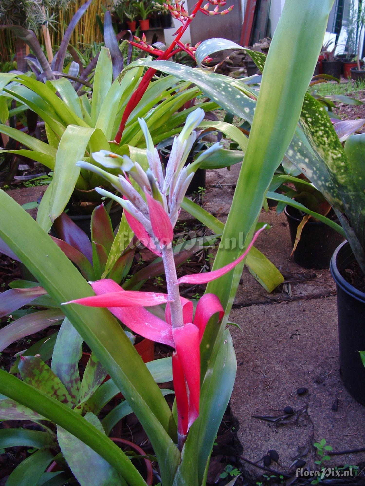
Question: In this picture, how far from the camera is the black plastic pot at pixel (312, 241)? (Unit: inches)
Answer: about 39.2 in

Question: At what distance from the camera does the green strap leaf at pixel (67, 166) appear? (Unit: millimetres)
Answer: about 700 mm

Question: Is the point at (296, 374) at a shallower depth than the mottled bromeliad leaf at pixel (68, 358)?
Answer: no

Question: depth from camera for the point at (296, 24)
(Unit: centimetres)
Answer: about 44.7 cm

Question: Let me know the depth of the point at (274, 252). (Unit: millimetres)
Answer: about 1096 mm

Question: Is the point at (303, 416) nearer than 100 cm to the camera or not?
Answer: yes

